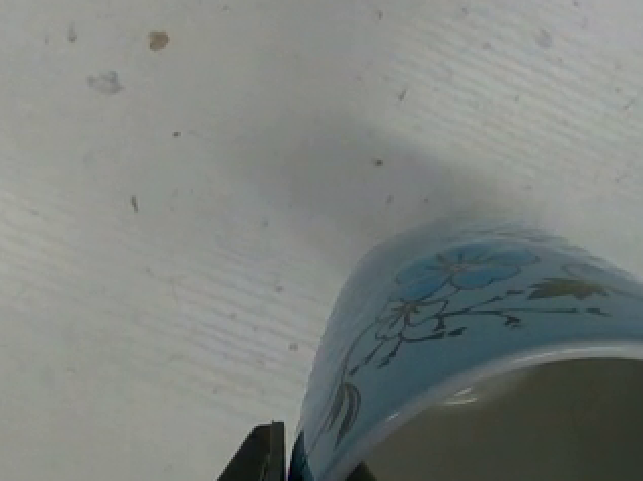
Operator: How far does point (345, 275) lie from the point of view of this shot? Tell me briefly.
Robot: 0.241 m.
Operator: Would you say point (426, 122) lies more than 0.15 m from where the camera is? Return a boolean.
Robot: True
Operator: Which is the closer of the two, point (412, 475) or point (270, 352)? Tell me briefly.
Robot: Closer: point (412, 475)
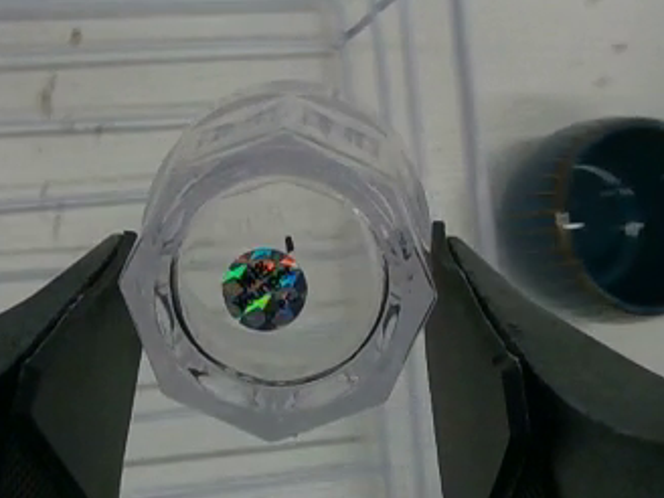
Operator: How far does point (365, 343) lie from the point of view of this shot? Tell me briefly.
Robot: 0.137 m.
Operator: Would you say point (252, 484) lies more than 0.5 m from where the camera is? Return a boolean.
Robot: False
Operator: Which is the closer of the two, point (13, 377) or point (9, 169)? Tell me briefly.
Robot: Closer: point (13, 377)
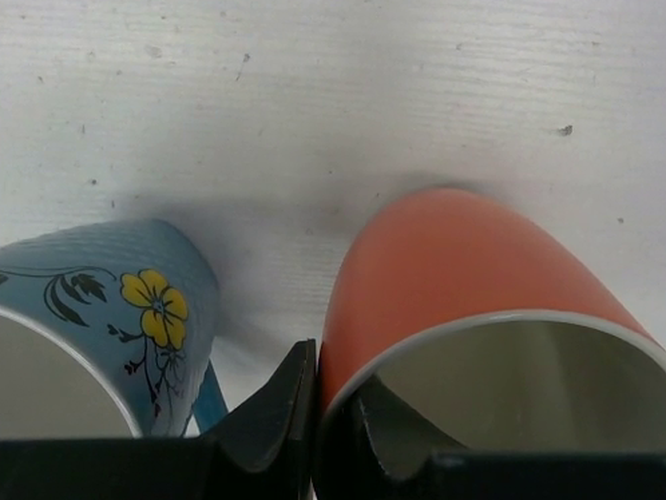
Operator: How far does point (174, 262) lie from the point of view of this shot? Tell me briefly.
Robot: 0.179 m.
Operator: Would you say point (178, 198) lies more than 0.34 m from where the camera is? Return a boolean.
Robot: False
Operator: Which is the closer of the two, point (661, 389) or point (146, 56)? Tell me briefly.
Robot: Closer: point (661, 389)
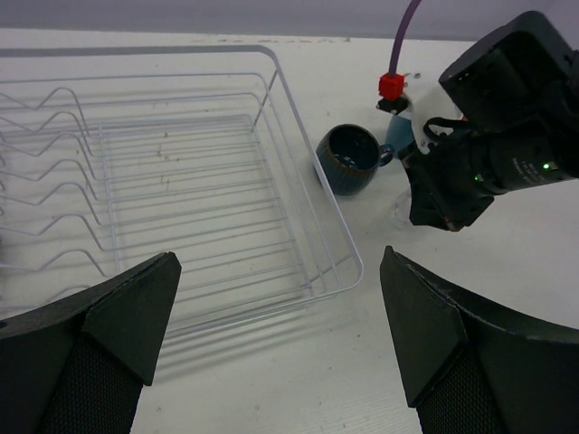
Operator: How far does point (472, 415) lie from the point of view of this shot? Tell me briefly.
Robot: 0.072 m.
Operator: Would you say point (51, 400) lies more than 0.1 m from where the camera is? Return a boolean.
Robot: False
Operator: Which is the closer of the two, point (482, 263) or point (52, 213)? Tell me briefly.
Robot: Closer: point (52, 213)
